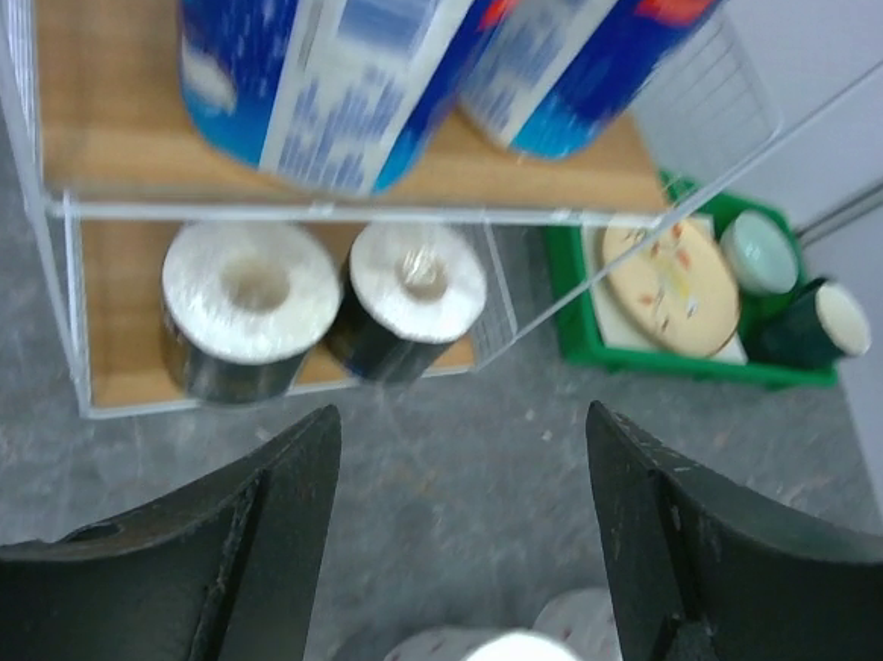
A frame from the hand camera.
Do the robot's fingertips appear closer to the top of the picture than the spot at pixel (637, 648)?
Yes.
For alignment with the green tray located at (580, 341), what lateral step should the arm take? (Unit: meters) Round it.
About 0.11 meters right.
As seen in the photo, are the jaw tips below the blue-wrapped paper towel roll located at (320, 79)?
Yes.
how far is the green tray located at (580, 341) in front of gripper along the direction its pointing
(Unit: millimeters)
That'd be 274 millimeters.
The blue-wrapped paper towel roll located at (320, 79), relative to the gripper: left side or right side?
Pretty sure it's left.
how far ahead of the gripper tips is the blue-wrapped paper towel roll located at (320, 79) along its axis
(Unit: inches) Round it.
Close to 4 inches.
